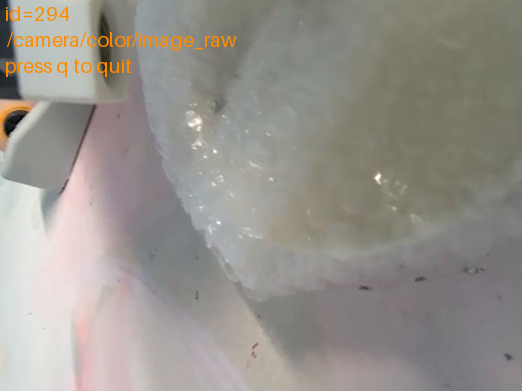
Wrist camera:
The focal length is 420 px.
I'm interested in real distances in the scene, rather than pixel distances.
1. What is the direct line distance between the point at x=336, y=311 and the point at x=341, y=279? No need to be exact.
approx. 1 cm
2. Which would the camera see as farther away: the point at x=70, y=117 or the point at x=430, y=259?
the point at x=70, y=117
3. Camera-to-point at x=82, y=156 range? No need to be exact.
approx. 33 cm
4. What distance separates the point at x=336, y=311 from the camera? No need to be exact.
approx. 13 cm
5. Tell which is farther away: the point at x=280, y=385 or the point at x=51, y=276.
the point at x=51, y=276
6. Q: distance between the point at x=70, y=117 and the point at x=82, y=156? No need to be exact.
approx. 3 cm
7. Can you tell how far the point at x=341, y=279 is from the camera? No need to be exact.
approx. 13 cm
